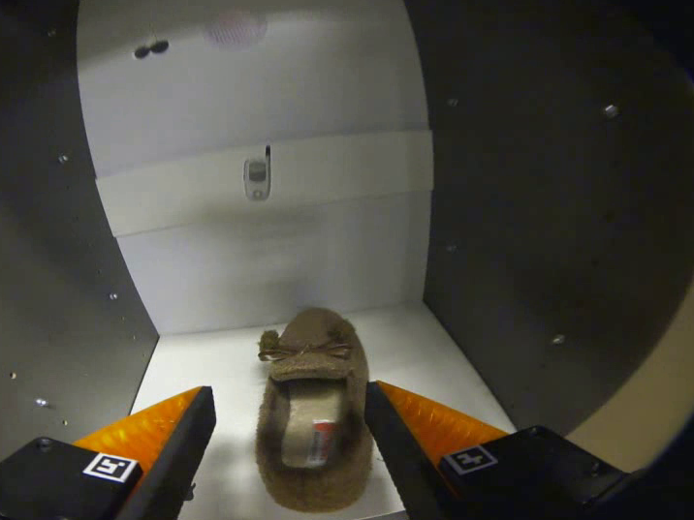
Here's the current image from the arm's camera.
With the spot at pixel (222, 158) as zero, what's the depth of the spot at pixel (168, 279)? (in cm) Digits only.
4.0
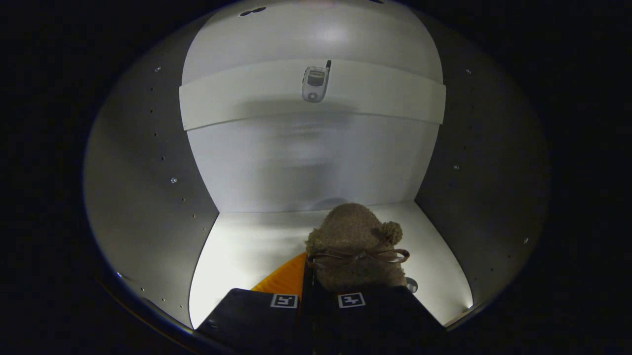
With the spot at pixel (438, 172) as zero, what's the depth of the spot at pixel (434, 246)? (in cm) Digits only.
-2.8
